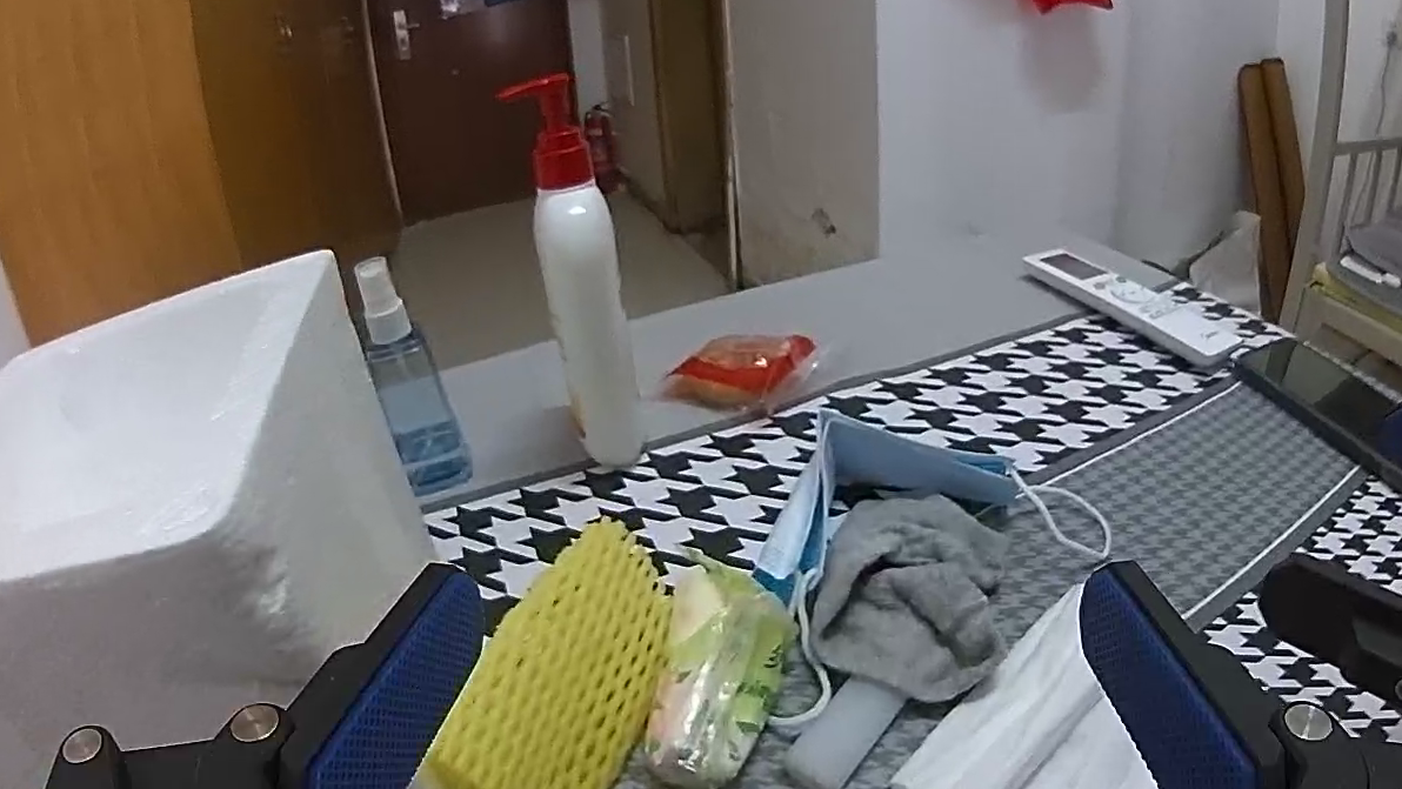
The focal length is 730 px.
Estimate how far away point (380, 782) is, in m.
0.071
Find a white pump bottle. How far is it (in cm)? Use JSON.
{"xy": [574, 235], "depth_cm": 32.1}
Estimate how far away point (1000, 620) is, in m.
0.271
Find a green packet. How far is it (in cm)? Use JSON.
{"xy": [730, 634], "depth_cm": 23.5}
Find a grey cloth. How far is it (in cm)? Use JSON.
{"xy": [901, 607], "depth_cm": 25.6}
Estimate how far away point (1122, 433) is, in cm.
37.4
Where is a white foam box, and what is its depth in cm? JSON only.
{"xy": [169, 506], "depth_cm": 10.3}
